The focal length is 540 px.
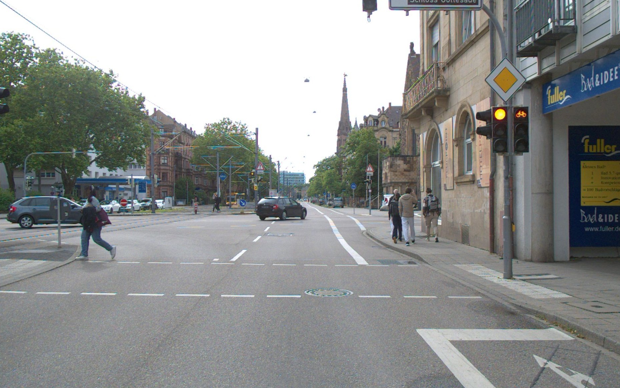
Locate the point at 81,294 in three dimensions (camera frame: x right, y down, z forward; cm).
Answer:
(-336, 142, 793)

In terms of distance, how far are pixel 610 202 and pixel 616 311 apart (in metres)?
6.54

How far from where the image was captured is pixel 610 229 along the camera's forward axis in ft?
40.4

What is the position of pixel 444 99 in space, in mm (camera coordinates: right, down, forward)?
(4483, -3003, 17853)

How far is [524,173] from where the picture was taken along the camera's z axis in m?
12.3

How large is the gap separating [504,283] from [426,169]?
11.9m

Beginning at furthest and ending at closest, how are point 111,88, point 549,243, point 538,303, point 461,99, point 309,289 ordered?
point 111,88 → point 461,99 → point 549,243 → point 309,289 → point 538,303

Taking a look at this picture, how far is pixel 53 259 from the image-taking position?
1193 centimetres

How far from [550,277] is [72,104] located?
2632 inches

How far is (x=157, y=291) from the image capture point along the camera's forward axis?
8.36 m

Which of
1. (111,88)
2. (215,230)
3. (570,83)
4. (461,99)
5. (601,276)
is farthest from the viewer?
(111,88)

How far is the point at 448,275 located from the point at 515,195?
3.47 m

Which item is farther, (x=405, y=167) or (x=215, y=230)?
(x=405, y=167)

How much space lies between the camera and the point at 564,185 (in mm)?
12249

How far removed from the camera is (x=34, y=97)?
6702 centimetres

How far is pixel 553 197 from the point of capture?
1207cm

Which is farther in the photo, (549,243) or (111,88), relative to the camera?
(111,88)

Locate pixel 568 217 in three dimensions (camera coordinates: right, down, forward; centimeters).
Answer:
(592, 51, 1222)

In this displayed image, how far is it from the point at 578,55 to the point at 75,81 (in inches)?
2567

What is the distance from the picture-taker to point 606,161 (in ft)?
40.4

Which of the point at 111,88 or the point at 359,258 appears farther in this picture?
the point at 111,88

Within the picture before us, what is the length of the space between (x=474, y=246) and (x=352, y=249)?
3624 mm

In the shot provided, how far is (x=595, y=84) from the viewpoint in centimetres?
1000
